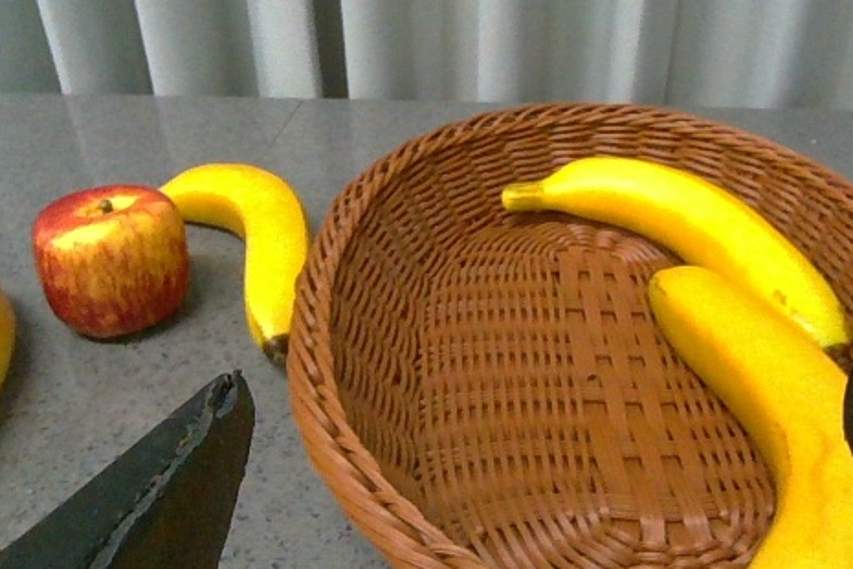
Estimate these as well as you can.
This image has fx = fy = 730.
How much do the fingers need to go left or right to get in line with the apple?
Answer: Estimate: 17.2 cm to the left.
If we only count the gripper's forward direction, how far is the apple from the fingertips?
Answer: About 20.5 cm along the axis.
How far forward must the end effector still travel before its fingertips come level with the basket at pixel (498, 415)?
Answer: 14.2 cm from the fingertips.
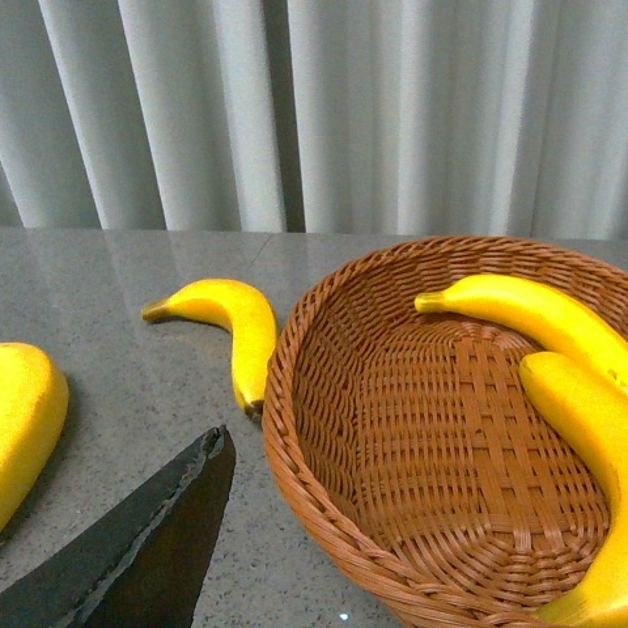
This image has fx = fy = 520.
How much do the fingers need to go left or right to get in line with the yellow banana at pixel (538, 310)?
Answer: Estimate: 10.2 cm to the right.
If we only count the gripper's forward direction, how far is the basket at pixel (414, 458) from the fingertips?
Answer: About 14.2 cm along the axis.
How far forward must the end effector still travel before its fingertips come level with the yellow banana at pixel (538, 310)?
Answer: 25.9 cm from the fingertips.
